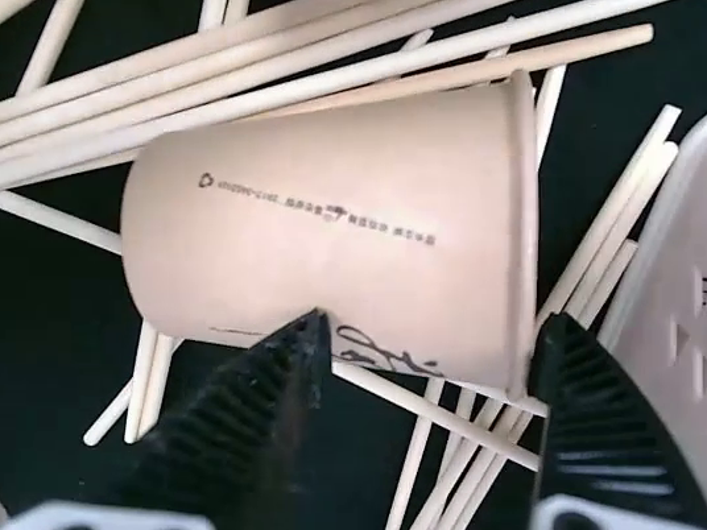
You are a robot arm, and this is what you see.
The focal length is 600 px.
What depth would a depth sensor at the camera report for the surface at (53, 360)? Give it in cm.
About 22.1 centimetres.
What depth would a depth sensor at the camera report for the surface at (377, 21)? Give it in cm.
About 15.8 centimetres.
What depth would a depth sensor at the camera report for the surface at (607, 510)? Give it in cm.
About 7.9 centimetres.
